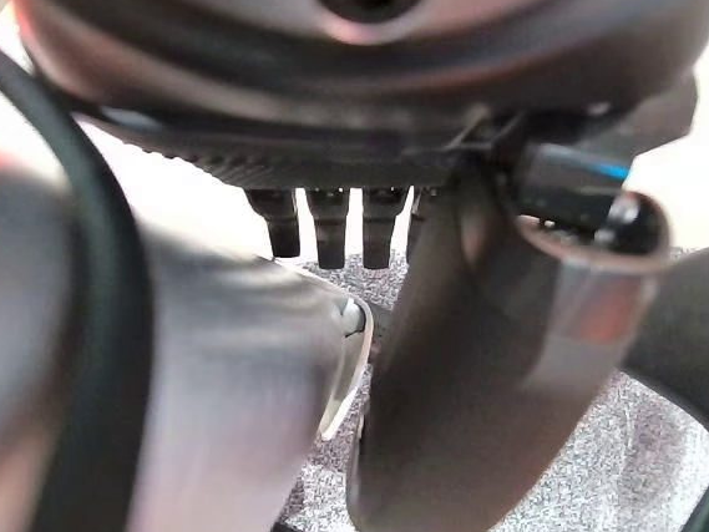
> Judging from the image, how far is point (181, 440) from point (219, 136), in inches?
2.1 in
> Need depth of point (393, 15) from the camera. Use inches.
1.8 in
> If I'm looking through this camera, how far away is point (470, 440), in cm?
8.2 cm
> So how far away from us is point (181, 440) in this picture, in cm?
6.6 cm
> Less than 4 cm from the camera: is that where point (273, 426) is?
no
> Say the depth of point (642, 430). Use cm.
50.7 cm
